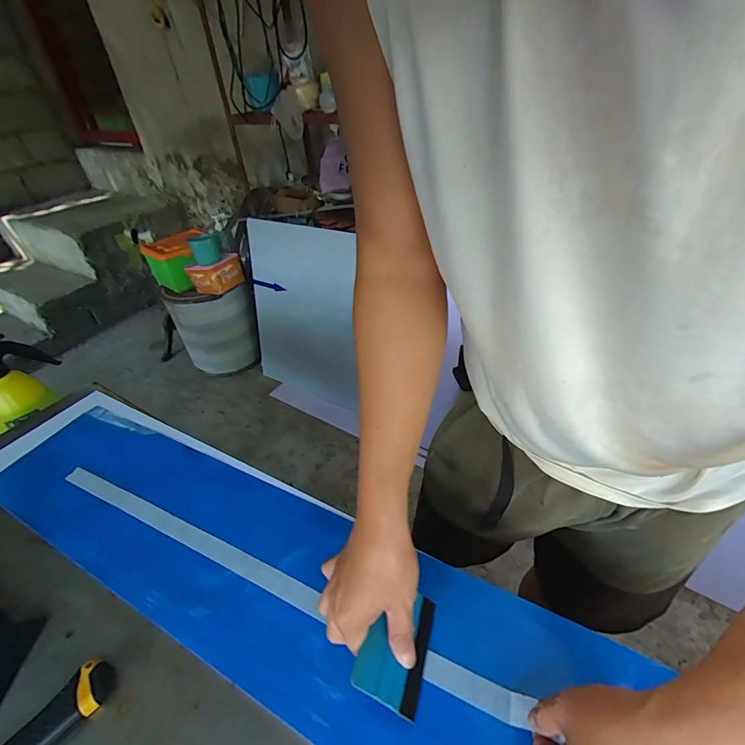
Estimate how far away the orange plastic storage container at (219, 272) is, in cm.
175.4
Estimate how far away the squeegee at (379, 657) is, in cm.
35.9
